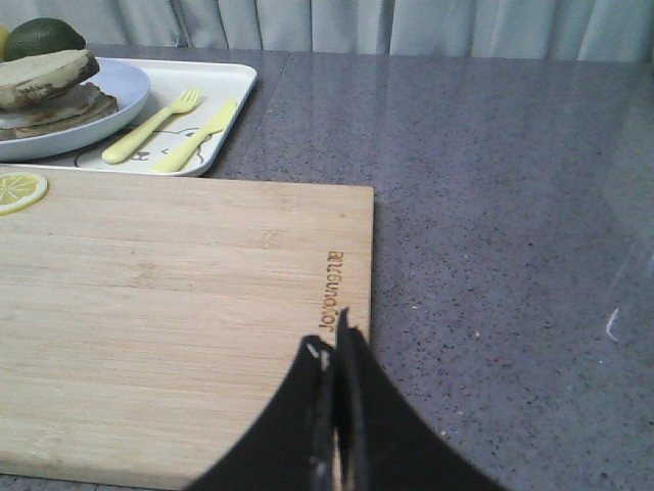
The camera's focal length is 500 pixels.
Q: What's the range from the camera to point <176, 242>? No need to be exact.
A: 343 mm
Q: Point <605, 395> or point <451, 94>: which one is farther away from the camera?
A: Point <451, 94>
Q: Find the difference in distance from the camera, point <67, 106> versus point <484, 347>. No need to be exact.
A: 167 mm
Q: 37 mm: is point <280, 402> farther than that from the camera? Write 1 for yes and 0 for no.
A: 1
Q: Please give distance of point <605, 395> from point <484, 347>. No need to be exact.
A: 64 mm
